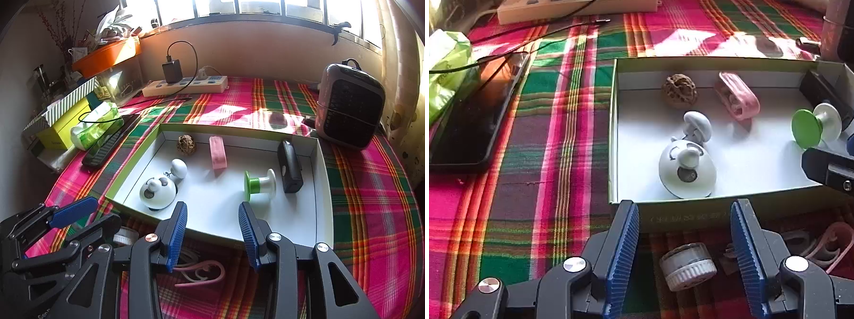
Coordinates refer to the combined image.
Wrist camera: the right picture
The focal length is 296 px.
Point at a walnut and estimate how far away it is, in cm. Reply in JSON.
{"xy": [679, 91], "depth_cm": 23.7}
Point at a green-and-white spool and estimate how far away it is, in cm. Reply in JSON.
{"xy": [816, 124], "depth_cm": 21.5}
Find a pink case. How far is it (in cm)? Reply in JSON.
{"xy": [737, 97], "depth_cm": 23.8}
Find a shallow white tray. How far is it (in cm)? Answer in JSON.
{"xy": [780, 178], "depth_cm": 21.0}
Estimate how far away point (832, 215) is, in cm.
18.9
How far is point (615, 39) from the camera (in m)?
0.339
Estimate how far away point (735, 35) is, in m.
0.373
